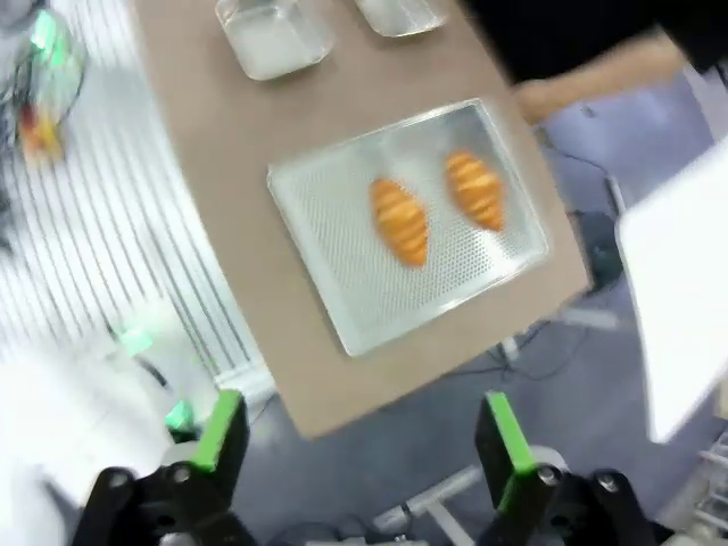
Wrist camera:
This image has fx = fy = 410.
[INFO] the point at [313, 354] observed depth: 595 mm.
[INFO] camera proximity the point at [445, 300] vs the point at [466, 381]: The point at [445, 300].
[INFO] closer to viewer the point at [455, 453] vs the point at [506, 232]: The point at [506, 232].
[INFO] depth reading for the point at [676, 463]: 2116 mm.
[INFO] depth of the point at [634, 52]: 531 mm.
